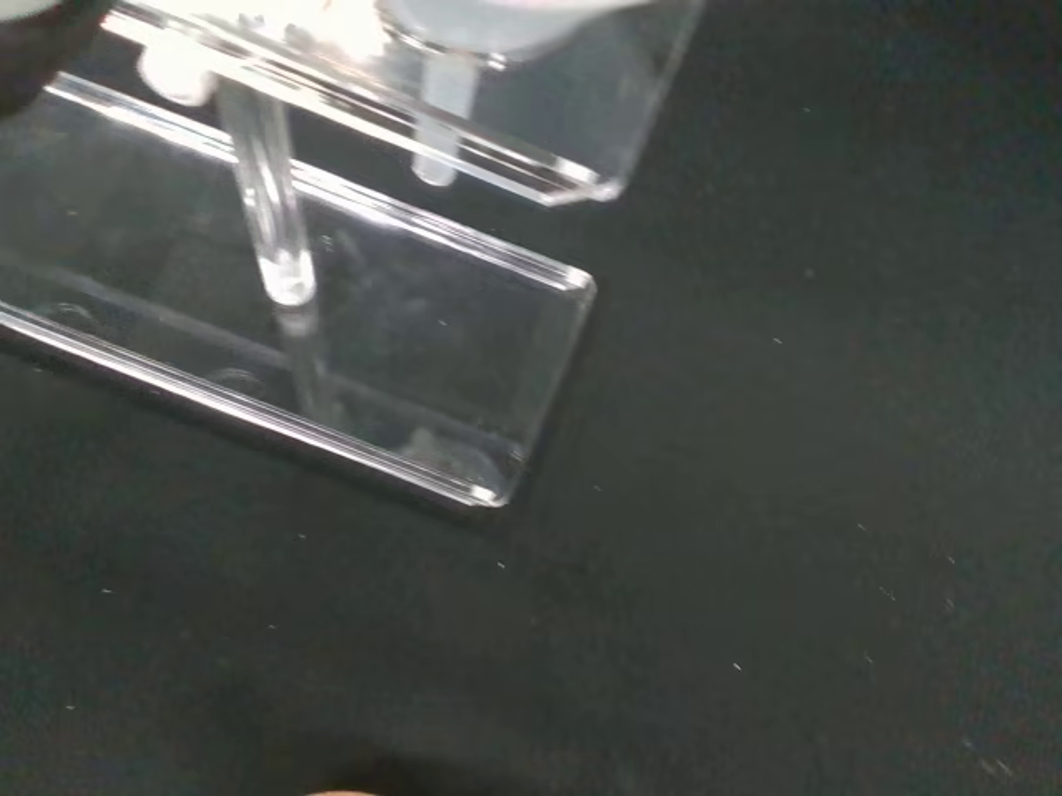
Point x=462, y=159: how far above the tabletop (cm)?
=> 17.3 cm
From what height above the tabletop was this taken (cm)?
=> 32.7 cm
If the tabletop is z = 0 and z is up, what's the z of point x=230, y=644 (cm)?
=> 0.0 cm
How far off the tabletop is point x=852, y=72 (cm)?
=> 0.0 cm
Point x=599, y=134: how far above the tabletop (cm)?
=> 17.8 cm
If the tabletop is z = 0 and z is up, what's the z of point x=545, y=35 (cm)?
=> 18.5 cm
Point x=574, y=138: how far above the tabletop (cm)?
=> 17.8 cm
